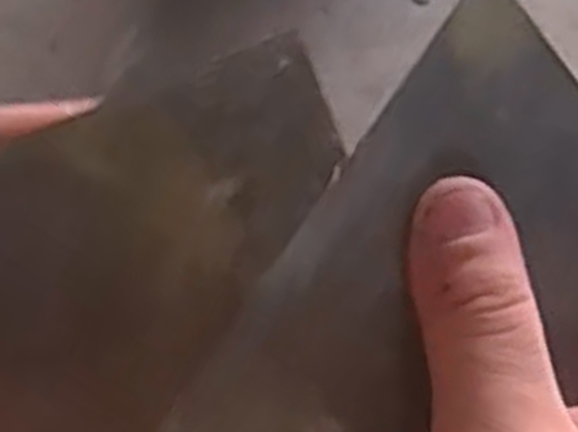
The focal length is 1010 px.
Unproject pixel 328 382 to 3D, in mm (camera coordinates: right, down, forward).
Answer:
(8, 36, 219)

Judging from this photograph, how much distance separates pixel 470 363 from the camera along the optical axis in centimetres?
20.1

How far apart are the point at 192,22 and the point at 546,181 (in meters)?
0.819

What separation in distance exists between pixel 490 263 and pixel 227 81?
67 mm

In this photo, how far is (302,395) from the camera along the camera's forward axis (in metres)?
0.218

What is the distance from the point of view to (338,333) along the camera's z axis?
221 mm

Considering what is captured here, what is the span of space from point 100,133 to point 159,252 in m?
0.028

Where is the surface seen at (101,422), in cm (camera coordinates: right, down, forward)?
(-3.9, 4.3, 20.6)

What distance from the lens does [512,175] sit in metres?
0.230

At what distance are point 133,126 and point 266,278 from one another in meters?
0.043

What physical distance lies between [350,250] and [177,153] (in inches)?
1.69

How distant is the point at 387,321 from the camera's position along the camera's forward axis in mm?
222

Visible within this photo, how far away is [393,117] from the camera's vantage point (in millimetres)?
224

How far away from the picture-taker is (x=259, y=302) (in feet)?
0.714

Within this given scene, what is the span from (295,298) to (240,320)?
0.042 ft

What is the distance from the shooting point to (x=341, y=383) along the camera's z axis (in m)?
0.220

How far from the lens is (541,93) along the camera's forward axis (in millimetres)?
232

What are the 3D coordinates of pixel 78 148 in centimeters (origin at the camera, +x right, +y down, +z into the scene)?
(-4.4, -1.4, 21.0)
